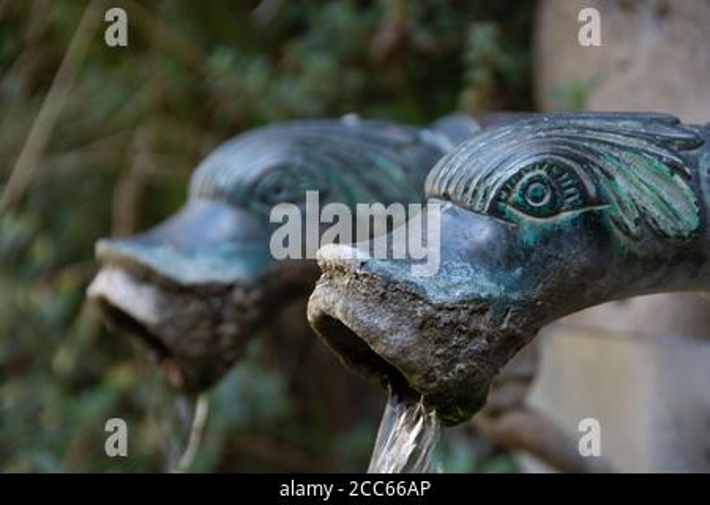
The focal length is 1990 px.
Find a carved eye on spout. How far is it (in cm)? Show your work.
Location: (541, 191)
Opposite edges: (496, 198), (582, 187)
Size in pixels = √((582 − 496)² + (198 − 187)²) = 87 px
True size ≈ 3.0 cm
Distance = focal length × true size ÷ size in pixels = 1990 × 3.0 ÷ 87 = 68.6 cm
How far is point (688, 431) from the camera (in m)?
1.003
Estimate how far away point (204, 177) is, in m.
0.897
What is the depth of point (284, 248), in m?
0.882
